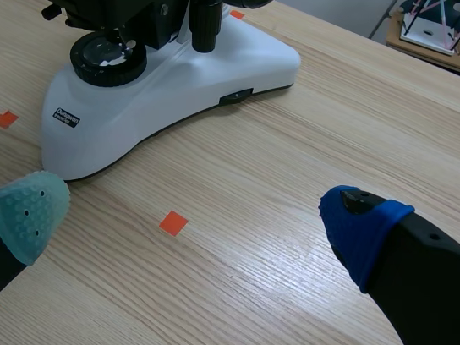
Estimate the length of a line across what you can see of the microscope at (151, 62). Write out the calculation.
Physical size ≈ 24.2 cm
Edges: (51, 82), (274, 38)
Size in the image = √((274 − 51)² + (82 − 38)²) = 227 px
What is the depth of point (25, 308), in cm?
25.5
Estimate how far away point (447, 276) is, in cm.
6.9
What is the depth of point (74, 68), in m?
0.283
